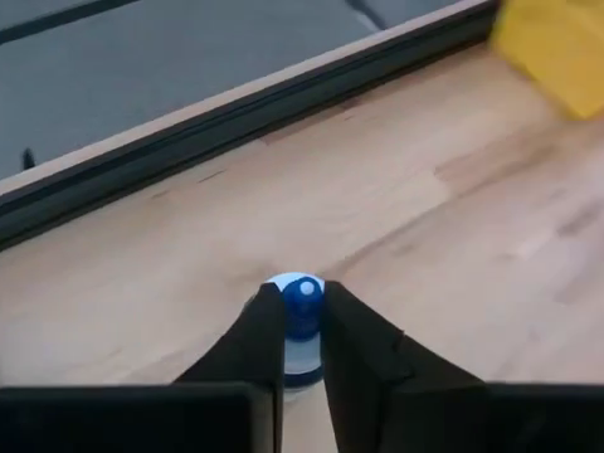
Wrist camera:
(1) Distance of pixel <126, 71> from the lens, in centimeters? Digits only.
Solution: 135.3
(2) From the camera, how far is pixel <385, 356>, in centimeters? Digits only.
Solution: 6.8
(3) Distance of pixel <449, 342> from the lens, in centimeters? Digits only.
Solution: 22.0
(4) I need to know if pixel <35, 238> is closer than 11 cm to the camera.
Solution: Nope.
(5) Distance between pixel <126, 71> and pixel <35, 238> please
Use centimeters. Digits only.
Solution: 133.6
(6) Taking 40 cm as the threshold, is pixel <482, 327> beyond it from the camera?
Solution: Nope.
